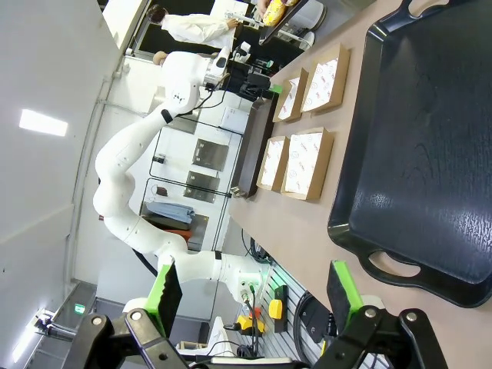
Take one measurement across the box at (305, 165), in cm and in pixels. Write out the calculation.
Actual size ≈ 14.7 cm
Edge pixels: (299, 198), (314, 128)
Size in pixels = √((314 - 299)² + (198 - 128)²) = 72 px
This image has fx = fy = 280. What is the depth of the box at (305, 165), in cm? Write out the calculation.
Distance from the camera = focal length · actual size / size in pixels = 280 · 14.7 / 72 = 57.2 cm
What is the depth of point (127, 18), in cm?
322.3
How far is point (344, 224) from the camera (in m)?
0.403
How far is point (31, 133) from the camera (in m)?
1.973
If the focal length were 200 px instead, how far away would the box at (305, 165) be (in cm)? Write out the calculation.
Distance from the camera = focal length · actual size / size in pixels = 200 · 14.7 / 72 = 40.8 cm
